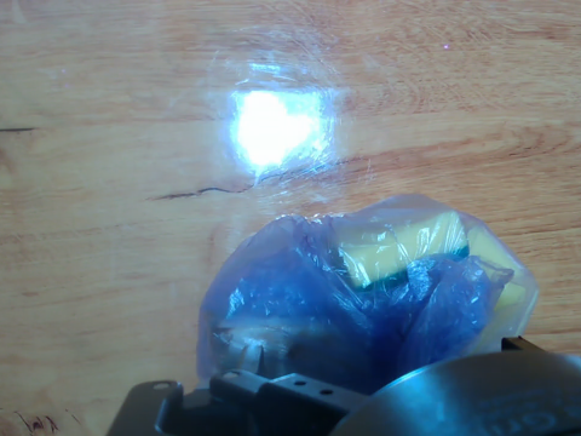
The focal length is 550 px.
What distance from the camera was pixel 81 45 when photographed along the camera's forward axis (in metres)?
0.422

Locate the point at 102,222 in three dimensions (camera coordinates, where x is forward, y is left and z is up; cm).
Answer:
(42.5, 14.6, -0.3)

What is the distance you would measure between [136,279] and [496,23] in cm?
34.1

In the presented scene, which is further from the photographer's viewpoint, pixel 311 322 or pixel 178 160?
pixel 178 160

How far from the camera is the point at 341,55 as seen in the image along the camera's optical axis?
1.387 ft

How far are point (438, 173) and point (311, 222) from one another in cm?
12.7

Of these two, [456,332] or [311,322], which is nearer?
[456,332]

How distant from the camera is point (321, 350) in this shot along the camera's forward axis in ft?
1.063

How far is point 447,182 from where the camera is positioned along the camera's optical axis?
426mm

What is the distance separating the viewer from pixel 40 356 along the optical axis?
1.401 feet

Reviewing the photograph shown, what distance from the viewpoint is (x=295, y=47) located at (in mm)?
422

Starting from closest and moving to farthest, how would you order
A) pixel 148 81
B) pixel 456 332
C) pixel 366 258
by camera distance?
1. pixel 456 332
2. pixel 366 258
3. pixel 148 81

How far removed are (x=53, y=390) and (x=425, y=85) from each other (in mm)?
374

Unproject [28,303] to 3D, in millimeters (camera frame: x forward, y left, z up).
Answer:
(426, 204, -66)

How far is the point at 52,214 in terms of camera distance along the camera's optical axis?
1.395ft

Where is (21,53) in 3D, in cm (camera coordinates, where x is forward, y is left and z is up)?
(42.2, 20.7, 12.6)

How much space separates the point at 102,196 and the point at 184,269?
85 millimetres

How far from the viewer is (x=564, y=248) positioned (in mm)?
427

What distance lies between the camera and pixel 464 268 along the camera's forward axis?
304 mm

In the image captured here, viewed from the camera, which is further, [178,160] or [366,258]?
[178,160]

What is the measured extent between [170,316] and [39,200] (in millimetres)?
136

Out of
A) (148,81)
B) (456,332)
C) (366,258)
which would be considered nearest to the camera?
(456,332)

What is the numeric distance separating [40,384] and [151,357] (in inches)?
3.51
